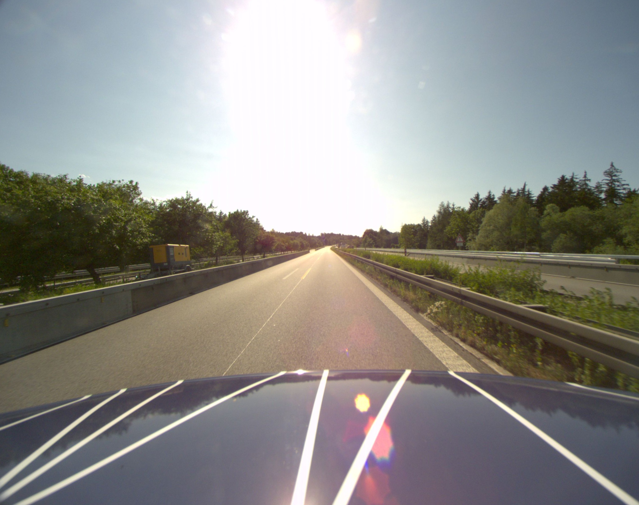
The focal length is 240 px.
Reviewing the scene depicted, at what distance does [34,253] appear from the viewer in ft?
35.6

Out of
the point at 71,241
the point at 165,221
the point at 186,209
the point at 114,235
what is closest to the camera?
the point at 71,241

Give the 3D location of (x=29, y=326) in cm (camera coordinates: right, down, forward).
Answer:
(-458, 117, 399)

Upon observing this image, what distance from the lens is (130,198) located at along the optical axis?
39915mm

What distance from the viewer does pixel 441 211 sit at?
145ft

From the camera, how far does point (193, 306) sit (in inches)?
286

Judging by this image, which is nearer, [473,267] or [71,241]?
[71,241]

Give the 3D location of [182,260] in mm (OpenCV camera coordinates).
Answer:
(-8151, 480, 14676)

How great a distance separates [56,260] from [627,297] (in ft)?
68.4

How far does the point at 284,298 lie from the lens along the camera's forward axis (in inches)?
318

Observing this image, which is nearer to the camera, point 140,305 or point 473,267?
point 140,305

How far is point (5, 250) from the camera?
10.7m

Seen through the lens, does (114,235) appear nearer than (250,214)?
Yes

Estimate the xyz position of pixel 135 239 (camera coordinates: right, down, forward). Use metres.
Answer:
(-9.96, -0.69, 13.42)

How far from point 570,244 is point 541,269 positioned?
104 ft

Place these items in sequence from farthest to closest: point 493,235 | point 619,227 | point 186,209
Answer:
point 493,235 → point 619,227 → point 186,209

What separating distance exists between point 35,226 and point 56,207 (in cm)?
127

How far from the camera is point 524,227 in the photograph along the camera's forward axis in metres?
25.4

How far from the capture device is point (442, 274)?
274 inches

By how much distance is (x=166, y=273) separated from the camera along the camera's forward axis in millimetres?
13301

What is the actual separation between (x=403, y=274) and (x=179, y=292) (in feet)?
24.0

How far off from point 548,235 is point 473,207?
1458 inches

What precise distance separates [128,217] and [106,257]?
2.40 m
